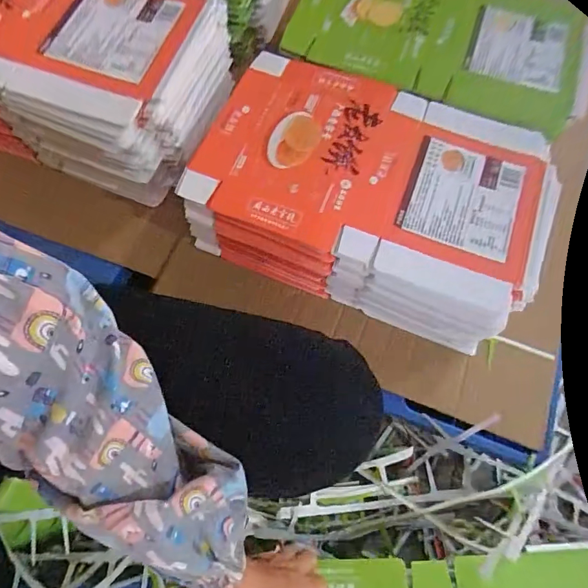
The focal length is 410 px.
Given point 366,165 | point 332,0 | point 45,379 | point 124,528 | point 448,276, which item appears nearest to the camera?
point 45,379

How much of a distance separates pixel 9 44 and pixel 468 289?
70.7 cm

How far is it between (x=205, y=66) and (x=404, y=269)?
1.260 feet

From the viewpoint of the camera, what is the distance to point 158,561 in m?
0.273

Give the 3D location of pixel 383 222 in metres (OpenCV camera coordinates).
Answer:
(0.114, -0.091, 0.517)

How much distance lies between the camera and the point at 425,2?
24.45 inches

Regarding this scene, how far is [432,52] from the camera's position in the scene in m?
0.607

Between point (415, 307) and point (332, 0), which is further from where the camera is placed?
point (332, 0)

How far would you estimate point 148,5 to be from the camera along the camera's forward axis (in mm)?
574

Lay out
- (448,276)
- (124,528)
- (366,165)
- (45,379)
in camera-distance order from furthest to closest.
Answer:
(366,165), (448,276), (124,528), (45,379)

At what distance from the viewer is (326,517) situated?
0.542m

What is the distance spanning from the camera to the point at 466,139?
575 mm

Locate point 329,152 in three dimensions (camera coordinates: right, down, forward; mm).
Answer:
(49, -195, 559)

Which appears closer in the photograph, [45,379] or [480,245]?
[45,379]

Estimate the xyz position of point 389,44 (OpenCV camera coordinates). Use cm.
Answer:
(15.5, -40.1, 65.3)

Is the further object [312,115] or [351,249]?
[312,115]

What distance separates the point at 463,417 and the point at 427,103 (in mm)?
445

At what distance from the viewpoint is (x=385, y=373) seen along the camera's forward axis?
564 mm

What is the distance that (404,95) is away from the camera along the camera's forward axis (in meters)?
0.577

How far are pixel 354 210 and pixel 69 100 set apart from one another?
39.4cm

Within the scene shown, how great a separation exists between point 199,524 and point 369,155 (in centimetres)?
47.0

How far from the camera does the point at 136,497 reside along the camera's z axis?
28.1 centimetres

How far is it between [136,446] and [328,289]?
37.0cm
